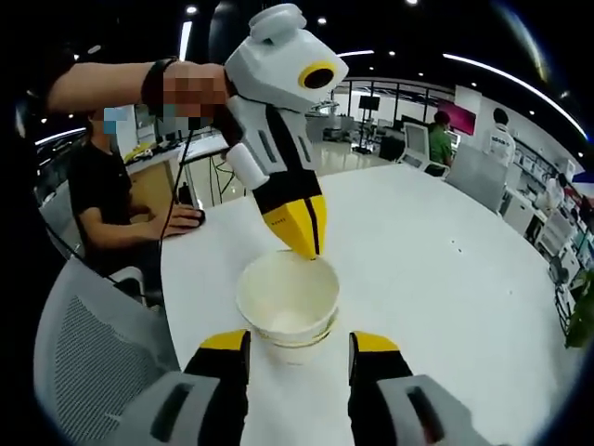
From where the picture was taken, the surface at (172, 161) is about 1474 mm away.
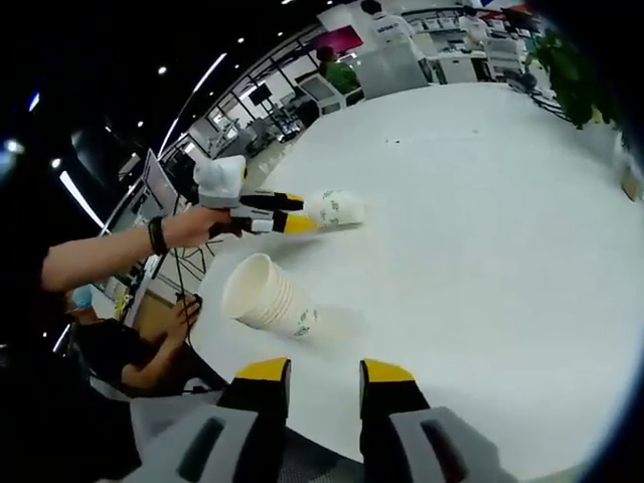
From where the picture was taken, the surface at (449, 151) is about 338 mm away.
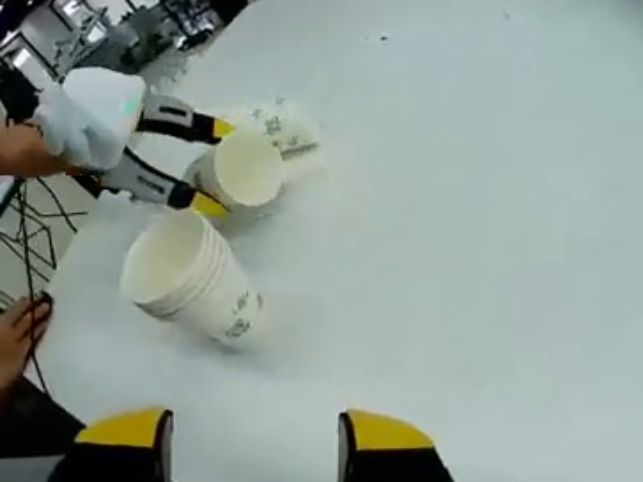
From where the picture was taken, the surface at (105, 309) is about 392 mm away.
